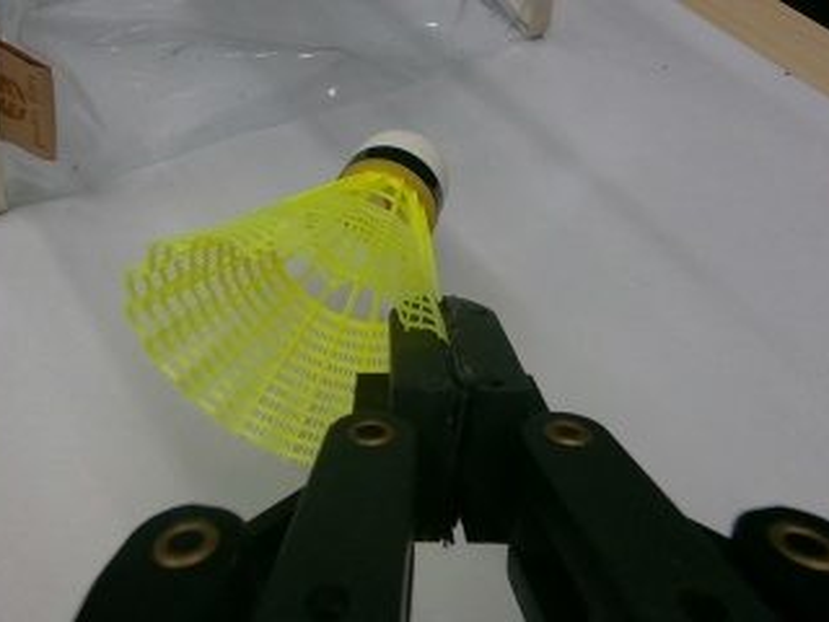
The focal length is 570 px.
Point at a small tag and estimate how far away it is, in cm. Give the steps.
Position in the image: (22, 73)
Edge pixels: (22, 54), (27, 150)
Size in pixels = √((27 - 22)² + (150 - 54)²) = 96 px
True size ≈ 2.9 cm
Distance = focal length · true size / size in pixels = 570 · 2.9 / 96 = 17.2 cm
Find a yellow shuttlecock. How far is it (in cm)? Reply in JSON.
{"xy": [268, 294], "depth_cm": 10.9}
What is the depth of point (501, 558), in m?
0.144
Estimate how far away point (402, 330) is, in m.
0.091
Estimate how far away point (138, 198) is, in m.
0.196
